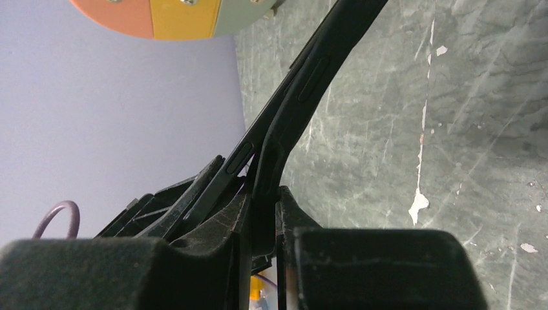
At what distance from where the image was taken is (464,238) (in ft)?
0.706

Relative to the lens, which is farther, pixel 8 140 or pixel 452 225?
pixel 8 140

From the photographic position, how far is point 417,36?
0.702 feet

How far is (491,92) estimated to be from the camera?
0.176 metres

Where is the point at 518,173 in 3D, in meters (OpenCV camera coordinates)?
(0.149, 0.012, 0.172)

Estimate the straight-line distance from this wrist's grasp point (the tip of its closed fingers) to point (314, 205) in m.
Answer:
0.303

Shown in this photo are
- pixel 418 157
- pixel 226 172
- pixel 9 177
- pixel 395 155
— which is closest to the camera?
pixel 226 172

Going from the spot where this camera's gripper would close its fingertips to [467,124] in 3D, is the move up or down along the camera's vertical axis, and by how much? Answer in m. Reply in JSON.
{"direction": "up", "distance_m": 0.039}

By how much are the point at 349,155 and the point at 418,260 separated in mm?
303

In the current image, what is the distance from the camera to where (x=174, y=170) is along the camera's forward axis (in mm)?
677

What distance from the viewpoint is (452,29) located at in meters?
0.190

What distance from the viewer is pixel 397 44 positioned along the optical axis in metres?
0.233

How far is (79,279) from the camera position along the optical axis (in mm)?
31

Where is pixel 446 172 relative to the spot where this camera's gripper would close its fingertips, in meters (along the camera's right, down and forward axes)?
(0.137, -0.004, 0.068)

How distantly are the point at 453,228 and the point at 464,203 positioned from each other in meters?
0.026

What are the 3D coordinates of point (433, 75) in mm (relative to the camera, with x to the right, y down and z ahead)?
(116, -58, 209)

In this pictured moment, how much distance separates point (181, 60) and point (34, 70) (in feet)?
0.872

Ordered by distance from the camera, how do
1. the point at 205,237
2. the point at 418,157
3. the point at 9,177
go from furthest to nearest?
the point at 9,177, the point at 418,157, the point at 205,237

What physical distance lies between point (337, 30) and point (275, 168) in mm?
61

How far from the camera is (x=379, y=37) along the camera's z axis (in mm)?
250

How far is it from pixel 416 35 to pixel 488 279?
0.190 m

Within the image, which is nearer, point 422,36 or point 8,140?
point 422,36

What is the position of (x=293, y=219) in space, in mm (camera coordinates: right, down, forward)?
(5, 21, 92)

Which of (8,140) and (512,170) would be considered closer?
(512,170)

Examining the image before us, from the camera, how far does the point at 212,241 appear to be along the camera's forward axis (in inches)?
2.83

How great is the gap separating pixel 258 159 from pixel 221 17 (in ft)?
1.000

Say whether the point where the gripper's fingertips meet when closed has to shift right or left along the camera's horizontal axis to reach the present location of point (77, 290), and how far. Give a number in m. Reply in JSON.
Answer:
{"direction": "left", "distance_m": 0.016}
